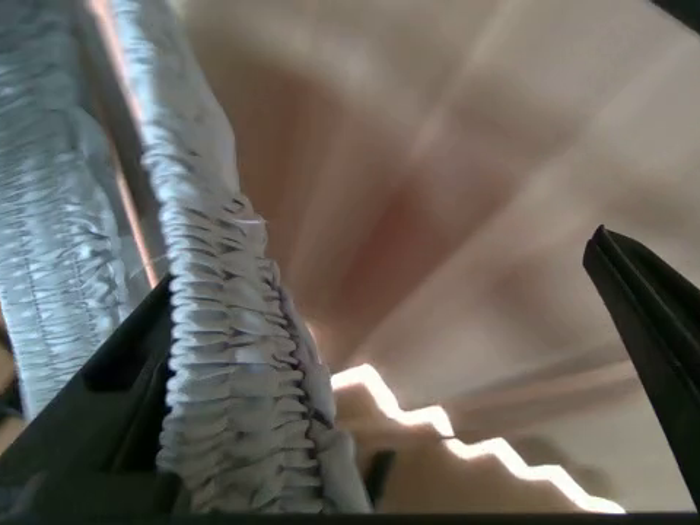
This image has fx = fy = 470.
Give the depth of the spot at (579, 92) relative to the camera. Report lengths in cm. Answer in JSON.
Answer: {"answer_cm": 33.4}
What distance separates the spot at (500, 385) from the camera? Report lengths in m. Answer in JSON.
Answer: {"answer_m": 0.795}
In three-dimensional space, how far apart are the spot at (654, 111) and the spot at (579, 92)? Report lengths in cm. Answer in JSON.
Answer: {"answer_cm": 5.4}
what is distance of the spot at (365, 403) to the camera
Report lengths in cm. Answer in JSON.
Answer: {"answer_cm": 107.3}
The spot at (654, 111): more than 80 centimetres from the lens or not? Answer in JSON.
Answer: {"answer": false}
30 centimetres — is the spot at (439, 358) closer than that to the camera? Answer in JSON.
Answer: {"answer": false}
